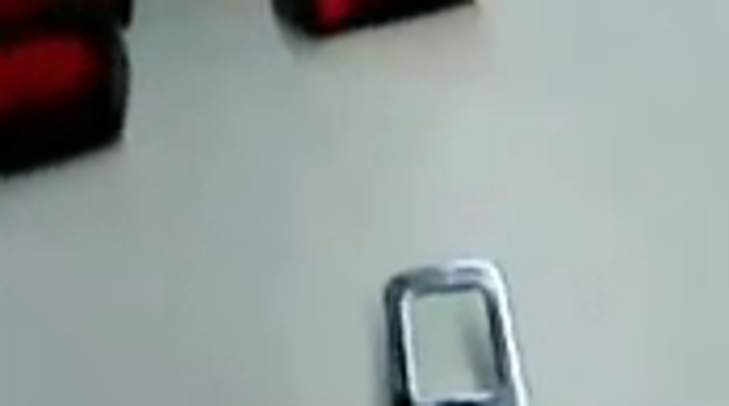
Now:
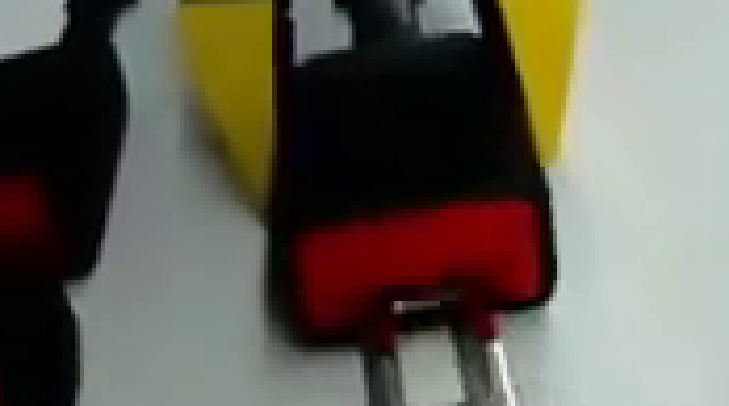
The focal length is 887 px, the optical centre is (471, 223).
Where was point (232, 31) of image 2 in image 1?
out of view
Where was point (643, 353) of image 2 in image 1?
[542, 26]
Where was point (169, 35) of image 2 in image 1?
out of view
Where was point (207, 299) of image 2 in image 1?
[222, 28]
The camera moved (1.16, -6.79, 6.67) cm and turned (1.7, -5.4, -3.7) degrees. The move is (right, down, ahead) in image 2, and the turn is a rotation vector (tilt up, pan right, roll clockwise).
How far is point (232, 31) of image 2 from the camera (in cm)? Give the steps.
In image 1: out of view, so can't triangulate
Estimated depth ~ 17.5 cm
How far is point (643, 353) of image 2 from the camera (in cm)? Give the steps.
In image 1: (542, 26)
Lens distortion: small
With the camera's turn undone = (542, 26) rotated by (-1.7, 5.4, 3.7) degrees = (638, 59)
Parallax in y = 59 - 353 = -294 px
Pixels from centre = 59 - 223 = -164 px
Depth = (focal length * move down - pixels from centre * move ahead) / parallax = (887 * (-6.79) - (-164) * 6.67) / (-294) = (-6022.73 - (-1093.88)) / (-294) = -4928.85 / (-294) = 16.8 cm
